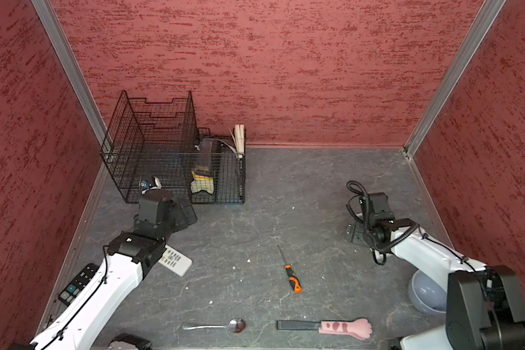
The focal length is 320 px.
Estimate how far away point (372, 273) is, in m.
0.923
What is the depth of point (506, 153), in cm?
82.3
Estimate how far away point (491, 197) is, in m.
0.868
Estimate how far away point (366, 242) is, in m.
0.803
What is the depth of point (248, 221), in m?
1.027
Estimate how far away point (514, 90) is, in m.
0.801
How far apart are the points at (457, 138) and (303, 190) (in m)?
0.518
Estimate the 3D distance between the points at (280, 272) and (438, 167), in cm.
68.7
